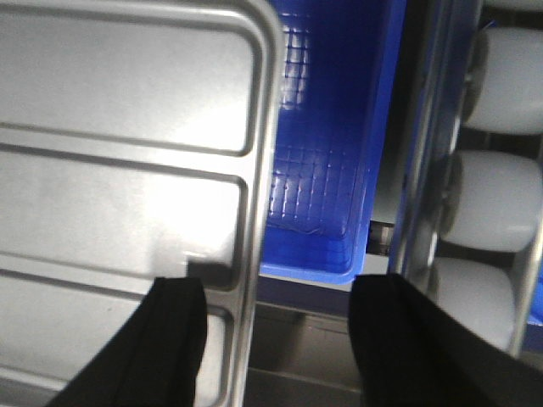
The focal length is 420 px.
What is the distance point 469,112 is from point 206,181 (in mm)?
79

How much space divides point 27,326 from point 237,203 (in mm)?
82

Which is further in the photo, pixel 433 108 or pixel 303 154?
pixel 303 154

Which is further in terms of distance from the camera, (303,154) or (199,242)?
(303,154)

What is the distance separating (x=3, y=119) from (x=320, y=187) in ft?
1.71

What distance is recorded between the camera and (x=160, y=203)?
0.12 m

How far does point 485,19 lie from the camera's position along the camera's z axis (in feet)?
0.42

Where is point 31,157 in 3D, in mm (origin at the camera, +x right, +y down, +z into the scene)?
(-72, -10, 128)

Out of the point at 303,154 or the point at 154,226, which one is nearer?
the point at 154,226

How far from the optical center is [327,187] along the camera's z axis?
623 millimetres

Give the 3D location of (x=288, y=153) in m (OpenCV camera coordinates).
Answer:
(0.026, -0.054, 0.613)

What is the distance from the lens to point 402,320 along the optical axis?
0.281ft

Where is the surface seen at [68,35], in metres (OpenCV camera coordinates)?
(-0.057, -0.044, 0.119)

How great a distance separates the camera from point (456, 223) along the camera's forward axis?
124 millimetres

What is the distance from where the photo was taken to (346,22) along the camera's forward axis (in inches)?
22.67

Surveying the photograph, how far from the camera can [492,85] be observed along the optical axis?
4.55 inches

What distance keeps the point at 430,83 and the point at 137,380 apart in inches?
4.87

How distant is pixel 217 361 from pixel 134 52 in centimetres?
9.4

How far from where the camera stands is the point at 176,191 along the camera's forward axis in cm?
12.2

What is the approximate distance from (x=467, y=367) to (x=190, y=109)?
0.09 m

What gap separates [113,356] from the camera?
7.5 cm
